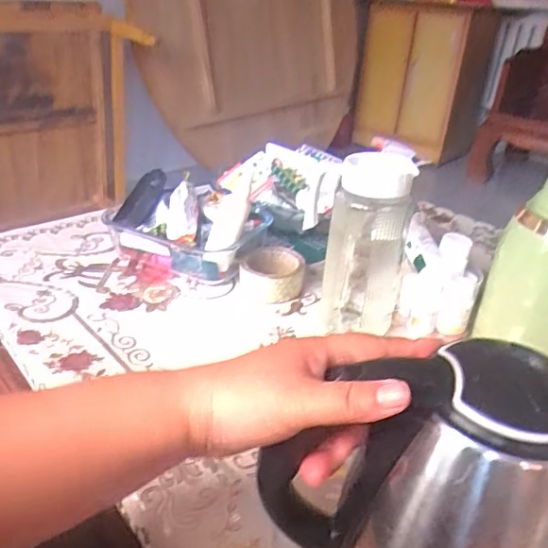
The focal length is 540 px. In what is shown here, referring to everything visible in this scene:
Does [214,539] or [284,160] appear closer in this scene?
[214,539]

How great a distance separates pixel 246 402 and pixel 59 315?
433mm

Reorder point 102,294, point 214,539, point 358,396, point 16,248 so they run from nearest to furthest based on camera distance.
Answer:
1. point 358,396
2. point 214,539
3. point 102,294
4. point 16,248

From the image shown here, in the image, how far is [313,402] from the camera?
27.7 centimetres

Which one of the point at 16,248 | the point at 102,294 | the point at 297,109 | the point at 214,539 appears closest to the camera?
the point at 214,539

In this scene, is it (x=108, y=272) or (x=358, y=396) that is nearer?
(x=358, y=396)

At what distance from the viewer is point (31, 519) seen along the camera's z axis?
27.7cm

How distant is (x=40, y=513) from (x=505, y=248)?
51.5cm

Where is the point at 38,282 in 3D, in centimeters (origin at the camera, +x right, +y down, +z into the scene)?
(-30.7, 1.0, 69.7)

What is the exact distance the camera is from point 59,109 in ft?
5.692

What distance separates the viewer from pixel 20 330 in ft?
1.977

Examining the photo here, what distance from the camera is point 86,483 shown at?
284 mm

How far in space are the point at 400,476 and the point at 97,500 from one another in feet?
0.578

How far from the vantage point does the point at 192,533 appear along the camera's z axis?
0.404 meters

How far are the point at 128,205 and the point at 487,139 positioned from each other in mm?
2257

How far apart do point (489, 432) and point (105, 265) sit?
0.604m

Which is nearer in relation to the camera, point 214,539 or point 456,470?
point 456,470

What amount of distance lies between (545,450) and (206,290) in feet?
1.652

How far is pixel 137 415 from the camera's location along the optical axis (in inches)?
11.46

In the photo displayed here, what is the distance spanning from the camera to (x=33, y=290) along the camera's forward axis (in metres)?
0.679

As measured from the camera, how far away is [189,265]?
2.392 ft

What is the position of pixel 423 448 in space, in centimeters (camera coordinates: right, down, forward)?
(8.7, 10.2, 31.2)

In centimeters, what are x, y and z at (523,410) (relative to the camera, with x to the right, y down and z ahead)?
(12.6, 6.9, 26.9)
